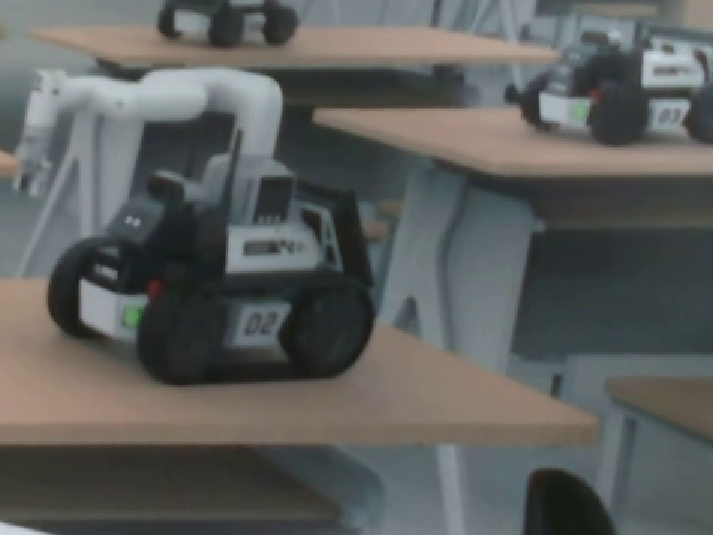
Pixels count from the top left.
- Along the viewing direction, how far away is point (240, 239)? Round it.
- 18 cm
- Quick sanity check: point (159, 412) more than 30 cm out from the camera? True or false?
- false
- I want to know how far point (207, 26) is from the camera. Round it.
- 19 cm
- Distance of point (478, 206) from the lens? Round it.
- 17 cm
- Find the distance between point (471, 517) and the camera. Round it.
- 15 cm
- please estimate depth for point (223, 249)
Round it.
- 18 cm
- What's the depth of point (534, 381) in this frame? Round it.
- 16 cm
